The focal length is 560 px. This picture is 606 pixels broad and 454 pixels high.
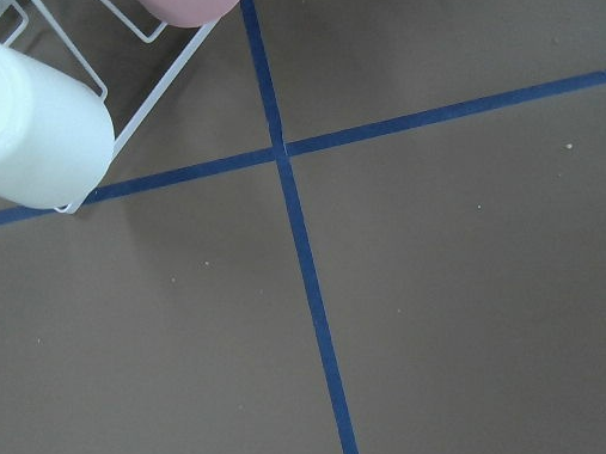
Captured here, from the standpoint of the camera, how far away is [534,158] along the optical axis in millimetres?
391

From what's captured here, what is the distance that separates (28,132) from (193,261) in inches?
6.69

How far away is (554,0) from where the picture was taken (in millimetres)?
396

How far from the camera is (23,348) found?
14.90 inches

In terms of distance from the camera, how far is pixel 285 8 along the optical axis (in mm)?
394

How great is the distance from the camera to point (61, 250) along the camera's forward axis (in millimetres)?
383

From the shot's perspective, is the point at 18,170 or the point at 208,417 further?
the point at 208,417

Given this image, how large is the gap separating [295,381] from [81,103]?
0.736 ft

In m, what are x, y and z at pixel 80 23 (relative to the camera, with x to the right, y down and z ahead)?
(-0.157, -0.144, 0.390)

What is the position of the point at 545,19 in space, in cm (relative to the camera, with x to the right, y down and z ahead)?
(17.2, -14.7, 39.6)

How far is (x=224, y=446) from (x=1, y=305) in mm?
181

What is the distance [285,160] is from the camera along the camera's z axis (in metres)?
0.39

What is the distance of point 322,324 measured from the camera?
0.38m

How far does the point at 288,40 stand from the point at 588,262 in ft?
0.85

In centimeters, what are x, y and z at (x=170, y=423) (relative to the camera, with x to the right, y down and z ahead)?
(-9.0, 13.4, 37.7)

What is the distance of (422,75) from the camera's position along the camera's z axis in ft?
1.29

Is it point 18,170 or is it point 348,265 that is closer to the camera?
point 18,170

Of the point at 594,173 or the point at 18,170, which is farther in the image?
the point at 594,173

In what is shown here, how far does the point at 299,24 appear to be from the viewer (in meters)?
0.39

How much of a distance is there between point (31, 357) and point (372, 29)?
0.33 metres
